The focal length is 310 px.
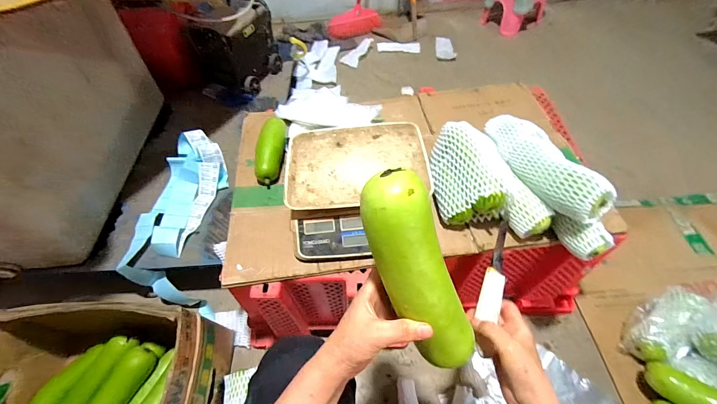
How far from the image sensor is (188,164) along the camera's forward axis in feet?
2.98

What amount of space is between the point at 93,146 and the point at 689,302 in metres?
1.48

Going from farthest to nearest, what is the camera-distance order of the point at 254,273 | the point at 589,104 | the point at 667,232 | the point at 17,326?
1. the point at 589,104
2. the point at 667,232
3. the point at 17,326
4. the point at 254,273

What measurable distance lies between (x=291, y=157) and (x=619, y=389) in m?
0.90

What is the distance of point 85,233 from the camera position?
0.78 m

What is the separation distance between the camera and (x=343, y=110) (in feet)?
2.60

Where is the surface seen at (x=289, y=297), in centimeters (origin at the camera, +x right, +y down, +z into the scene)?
(-13.5, 18.7, 61.6)

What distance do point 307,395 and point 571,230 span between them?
0.51m

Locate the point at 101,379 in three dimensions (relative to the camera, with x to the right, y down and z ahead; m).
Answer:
(-0.547, 0.376, 0.664)

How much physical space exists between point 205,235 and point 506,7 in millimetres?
1652

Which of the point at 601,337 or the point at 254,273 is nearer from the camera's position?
the point at 254,273

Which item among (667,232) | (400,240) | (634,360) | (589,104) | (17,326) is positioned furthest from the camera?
(589,104)

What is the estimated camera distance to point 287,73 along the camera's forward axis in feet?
4.09

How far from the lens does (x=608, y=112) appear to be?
3.835 feet

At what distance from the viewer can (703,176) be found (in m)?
0.94

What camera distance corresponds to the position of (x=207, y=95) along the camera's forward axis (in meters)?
1.17

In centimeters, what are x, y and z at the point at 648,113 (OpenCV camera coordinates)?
(100.6, -30.6, 108.4)

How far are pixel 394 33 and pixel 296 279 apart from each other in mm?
1405

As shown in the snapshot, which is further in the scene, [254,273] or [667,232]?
[667,232]

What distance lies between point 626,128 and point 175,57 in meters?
1.60

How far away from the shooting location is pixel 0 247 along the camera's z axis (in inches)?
27.47

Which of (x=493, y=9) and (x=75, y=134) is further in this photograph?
(x=493, y=9)

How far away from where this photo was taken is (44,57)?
0.64 m
